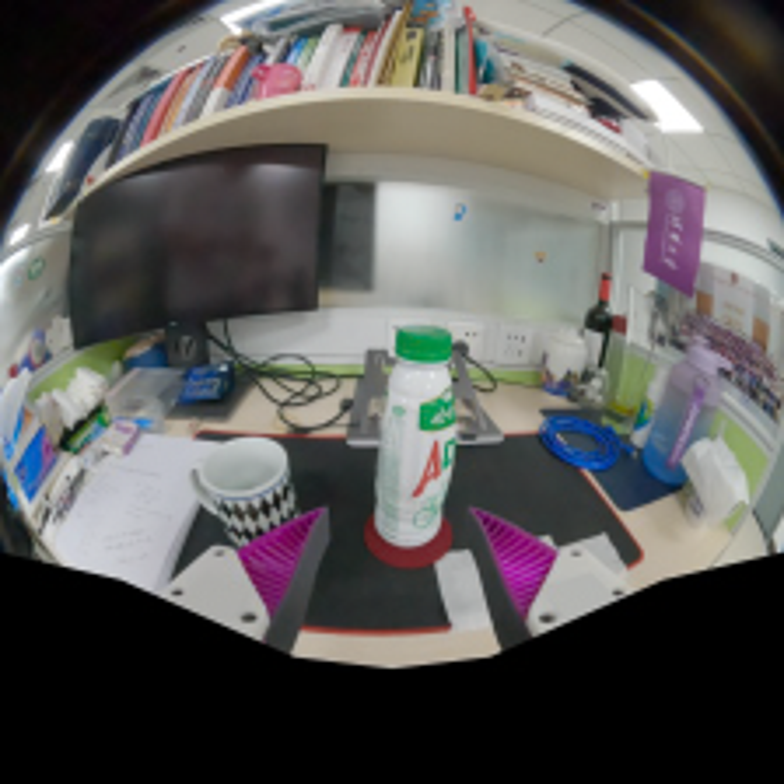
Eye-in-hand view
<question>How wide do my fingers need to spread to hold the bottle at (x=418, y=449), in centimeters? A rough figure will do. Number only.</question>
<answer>6</answer>
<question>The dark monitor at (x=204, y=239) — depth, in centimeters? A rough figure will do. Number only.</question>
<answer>45</answer>
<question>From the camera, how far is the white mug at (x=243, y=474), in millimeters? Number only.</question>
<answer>270</answer>
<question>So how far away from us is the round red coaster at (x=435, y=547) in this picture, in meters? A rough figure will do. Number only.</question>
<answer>0.29</answer>
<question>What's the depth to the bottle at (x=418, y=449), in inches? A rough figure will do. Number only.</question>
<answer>9</answer>
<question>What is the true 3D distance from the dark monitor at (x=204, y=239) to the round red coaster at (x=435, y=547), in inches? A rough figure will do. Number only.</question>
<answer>25</answer>
